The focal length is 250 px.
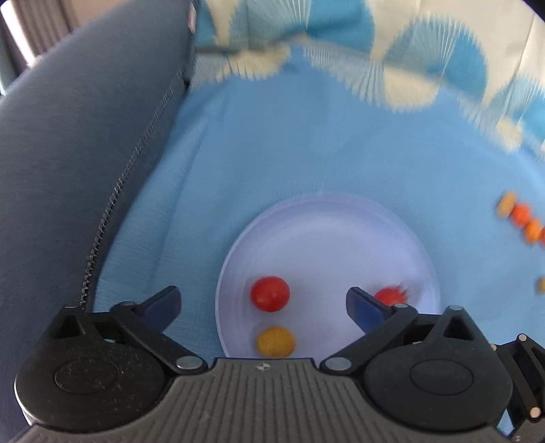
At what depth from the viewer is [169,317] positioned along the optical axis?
4.73 inches

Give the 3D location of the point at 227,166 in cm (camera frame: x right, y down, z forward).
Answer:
(-4.1, -6.6, 26.4)

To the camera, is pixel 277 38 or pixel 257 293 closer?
pixel 257 293

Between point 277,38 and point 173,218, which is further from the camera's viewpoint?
point 277,38

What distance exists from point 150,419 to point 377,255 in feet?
0.74

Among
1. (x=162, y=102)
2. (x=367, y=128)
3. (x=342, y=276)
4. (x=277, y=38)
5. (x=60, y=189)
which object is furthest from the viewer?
(x=277, y=38)

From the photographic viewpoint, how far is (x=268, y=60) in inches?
14.33

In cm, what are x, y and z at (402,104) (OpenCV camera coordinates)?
(22.4, -20.2, 33.6)

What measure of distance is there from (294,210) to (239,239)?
0.184 feet

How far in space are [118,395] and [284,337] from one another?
0.493 feet

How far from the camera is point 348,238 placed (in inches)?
8.96

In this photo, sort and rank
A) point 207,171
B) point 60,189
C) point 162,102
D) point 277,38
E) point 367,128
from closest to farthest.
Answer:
point 60,189
point 207,171
point 162,102
point 367,128
point 277,38

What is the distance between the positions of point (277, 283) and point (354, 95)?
0.31 m

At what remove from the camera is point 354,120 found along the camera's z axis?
1.020ft

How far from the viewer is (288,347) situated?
0.17 meters

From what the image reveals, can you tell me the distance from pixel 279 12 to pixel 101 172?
36.7cm

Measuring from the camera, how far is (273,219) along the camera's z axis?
21.8 cm

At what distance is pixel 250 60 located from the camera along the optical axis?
361 mm

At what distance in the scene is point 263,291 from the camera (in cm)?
19.0

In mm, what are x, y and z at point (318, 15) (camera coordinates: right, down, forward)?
(89, -353, 304)

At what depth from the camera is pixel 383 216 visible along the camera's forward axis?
8.79 inches

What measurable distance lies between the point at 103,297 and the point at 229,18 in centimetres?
43.5

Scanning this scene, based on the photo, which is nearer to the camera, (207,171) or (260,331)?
(260,331)
